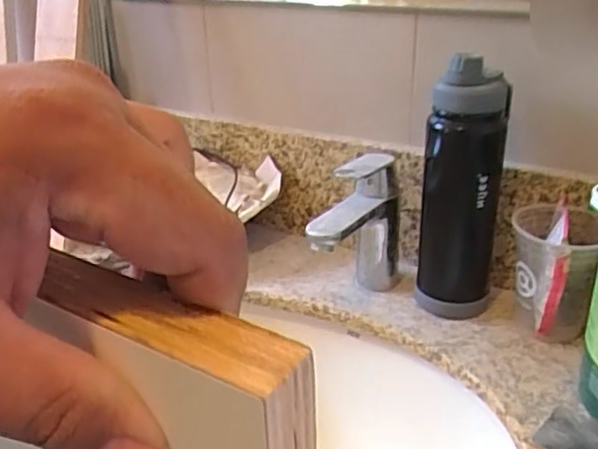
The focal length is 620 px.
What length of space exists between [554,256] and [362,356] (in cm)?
24.2

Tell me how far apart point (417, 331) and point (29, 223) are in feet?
1.835

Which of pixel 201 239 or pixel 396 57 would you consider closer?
pixel 201 239

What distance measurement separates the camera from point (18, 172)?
127 mm

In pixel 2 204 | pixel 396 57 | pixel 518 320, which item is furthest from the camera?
pixel 396 57

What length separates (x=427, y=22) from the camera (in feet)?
2.237

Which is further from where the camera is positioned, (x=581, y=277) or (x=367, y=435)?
(x=367, y=435)

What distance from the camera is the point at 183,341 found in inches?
5.58

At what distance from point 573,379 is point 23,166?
568 millimetres

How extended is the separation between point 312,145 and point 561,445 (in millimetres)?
446

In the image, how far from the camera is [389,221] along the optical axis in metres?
0.675

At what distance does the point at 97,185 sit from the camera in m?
0.132

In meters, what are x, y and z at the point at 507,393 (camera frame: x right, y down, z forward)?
(0.190, 0.154, 0.562)

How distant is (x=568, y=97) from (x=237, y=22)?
440mm

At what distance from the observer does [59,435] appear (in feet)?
0.451

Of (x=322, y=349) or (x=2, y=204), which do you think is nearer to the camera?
(x=2, y=204)

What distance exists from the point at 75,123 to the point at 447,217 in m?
0.565

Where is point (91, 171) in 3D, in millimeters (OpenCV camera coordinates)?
(-44, -11, 132)

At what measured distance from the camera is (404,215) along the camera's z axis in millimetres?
745

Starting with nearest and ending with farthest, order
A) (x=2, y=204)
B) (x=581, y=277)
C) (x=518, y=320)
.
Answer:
(x=2, y=204)
(x=581, y=277)
(x=518, y=320)

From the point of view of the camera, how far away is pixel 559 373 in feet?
1.906

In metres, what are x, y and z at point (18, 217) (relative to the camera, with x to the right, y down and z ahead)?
(-0.059, -0.001, 0.129)

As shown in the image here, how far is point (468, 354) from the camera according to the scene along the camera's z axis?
61.4 centimetres
